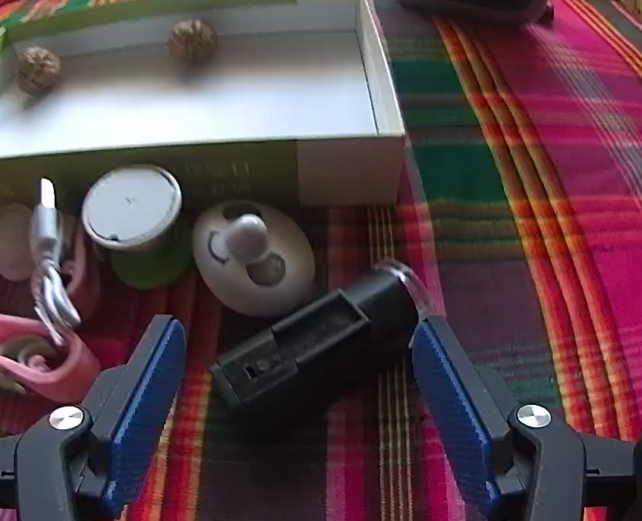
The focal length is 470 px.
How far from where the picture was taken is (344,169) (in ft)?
0.537

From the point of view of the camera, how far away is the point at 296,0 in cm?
24.2

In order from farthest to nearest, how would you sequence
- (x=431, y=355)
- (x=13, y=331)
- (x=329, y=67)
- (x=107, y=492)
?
(x=329, y=67) → (x=13, y=331) → (x=431, y=355) → (x=107, y=492)

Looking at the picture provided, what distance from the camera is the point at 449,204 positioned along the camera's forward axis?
181 mm

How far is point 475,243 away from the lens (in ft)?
0.560

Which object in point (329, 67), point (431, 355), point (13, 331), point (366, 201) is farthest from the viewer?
point (329, 67)

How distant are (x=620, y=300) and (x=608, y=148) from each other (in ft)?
0.304

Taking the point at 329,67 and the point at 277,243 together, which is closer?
the point at 277,243

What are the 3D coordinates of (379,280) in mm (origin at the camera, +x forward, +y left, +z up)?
(137, -17, -6)

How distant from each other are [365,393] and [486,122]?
0.145m

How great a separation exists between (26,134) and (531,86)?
0.284 meters

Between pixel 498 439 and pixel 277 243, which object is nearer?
pixel 498 439

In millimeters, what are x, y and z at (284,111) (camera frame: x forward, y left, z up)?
(215, 17, 71)

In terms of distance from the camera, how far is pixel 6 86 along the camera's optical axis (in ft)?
0.800

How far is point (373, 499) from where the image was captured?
12.0cm

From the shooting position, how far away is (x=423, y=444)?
12.9cm

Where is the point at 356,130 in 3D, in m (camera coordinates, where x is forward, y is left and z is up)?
(0.205, -0.016, 0.059)

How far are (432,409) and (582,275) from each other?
97 millimetres

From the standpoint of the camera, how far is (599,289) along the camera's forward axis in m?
0.156

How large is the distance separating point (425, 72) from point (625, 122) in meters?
0.121

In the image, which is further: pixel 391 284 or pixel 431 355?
pixel 391 284

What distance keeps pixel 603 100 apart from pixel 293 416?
24.2cm

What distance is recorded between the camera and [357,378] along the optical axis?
0.134 metres
